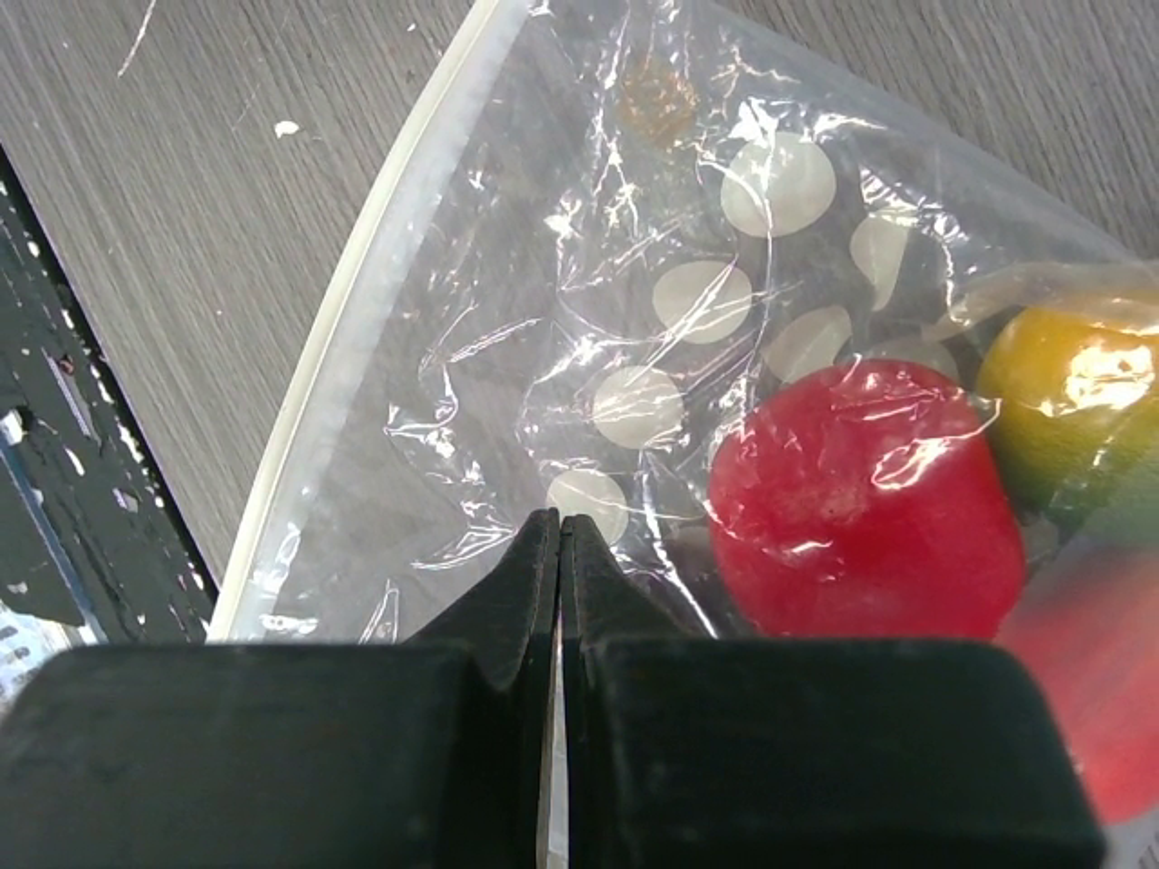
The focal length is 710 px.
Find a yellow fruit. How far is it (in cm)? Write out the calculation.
Pixel: (1069, 372)
Edges: (1068, 301), (1068, 529)
Apparent size = 529 - 301 = 228 px
Physical size ≈ 4.8 cm
Distance = focal length * physical size / apparent size = 710 * 4.8 / 228 = 14.9 cm
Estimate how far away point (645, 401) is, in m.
0.223
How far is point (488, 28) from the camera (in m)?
0.223
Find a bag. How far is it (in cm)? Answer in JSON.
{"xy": [678, 288], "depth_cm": 21.5}
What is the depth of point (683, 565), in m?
0.226
